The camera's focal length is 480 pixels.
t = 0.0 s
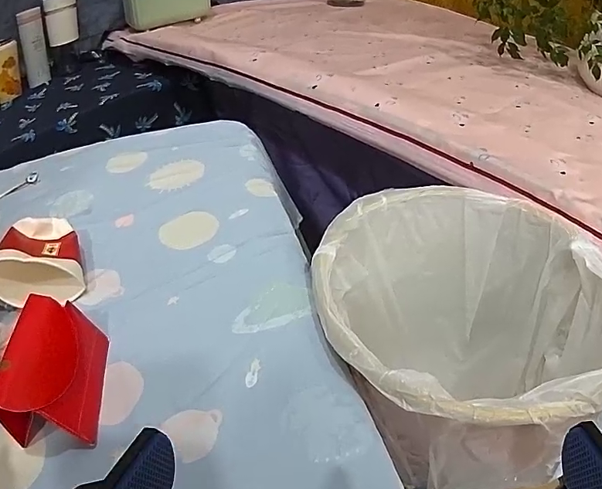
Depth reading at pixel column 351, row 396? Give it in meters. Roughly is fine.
0.27
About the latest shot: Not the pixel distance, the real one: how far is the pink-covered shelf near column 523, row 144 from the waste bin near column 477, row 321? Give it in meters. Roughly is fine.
0.20
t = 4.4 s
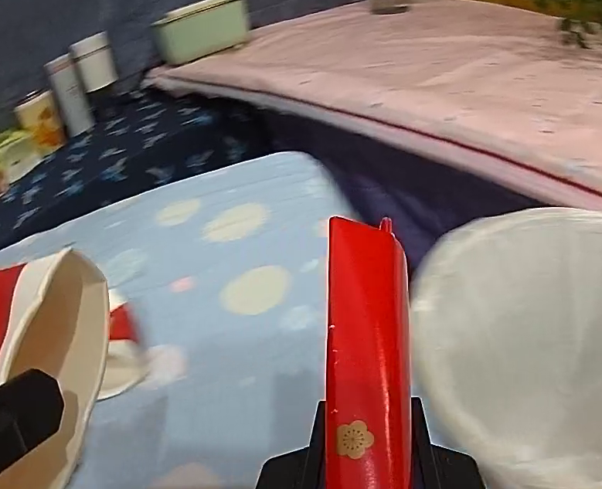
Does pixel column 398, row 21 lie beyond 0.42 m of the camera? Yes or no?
yes
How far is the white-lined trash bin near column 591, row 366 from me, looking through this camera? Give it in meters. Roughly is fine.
0.39
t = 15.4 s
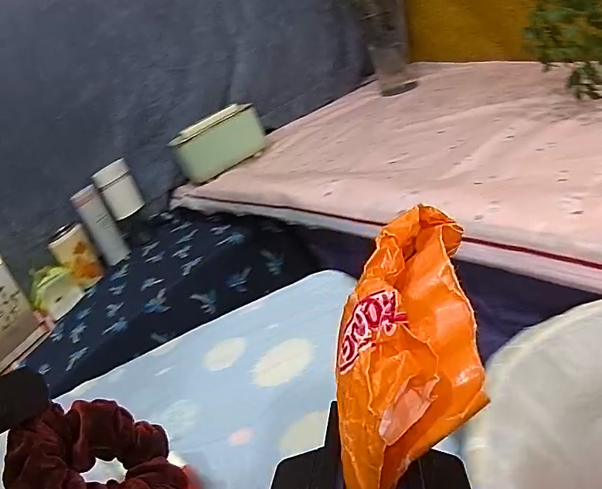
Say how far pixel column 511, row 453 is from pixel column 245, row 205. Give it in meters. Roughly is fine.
0.64
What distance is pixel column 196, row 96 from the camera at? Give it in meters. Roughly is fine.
1.12
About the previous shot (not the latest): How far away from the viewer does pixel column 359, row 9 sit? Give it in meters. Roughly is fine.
1.16
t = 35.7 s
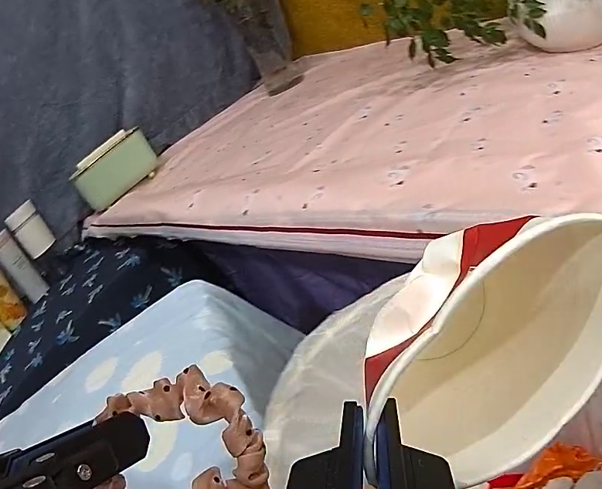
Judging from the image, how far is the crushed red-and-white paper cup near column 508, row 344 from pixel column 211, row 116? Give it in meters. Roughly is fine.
1.27
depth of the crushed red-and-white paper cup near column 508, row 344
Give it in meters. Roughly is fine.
0.14
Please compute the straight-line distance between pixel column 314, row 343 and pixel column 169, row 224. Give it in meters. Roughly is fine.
0.43
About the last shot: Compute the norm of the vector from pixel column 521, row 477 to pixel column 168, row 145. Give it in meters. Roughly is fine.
1.14
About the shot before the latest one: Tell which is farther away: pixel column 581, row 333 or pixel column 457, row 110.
pixel column 457, row 110
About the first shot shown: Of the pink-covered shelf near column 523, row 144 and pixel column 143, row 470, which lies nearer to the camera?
pixel column 143, row 470
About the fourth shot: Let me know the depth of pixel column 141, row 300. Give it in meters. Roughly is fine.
0.89
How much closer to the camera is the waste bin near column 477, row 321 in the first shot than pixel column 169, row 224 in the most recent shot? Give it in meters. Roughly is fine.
0.21
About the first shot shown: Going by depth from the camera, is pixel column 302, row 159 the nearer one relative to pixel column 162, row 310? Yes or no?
no
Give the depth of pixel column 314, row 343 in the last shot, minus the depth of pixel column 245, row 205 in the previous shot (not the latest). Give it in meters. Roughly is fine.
-0.50
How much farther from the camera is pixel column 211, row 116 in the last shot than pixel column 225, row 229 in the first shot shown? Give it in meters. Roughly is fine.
0.89
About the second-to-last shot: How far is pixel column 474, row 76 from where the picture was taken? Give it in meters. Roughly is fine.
1.01
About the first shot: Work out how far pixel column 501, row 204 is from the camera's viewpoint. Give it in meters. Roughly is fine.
0.42
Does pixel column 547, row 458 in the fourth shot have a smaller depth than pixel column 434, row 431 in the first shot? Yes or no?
no
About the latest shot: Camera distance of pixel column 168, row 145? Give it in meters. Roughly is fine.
1.24
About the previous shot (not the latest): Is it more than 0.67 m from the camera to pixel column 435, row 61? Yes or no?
yes
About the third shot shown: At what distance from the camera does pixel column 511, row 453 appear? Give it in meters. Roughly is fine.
0.28
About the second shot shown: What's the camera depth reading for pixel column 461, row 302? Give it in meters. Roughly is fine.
0.34
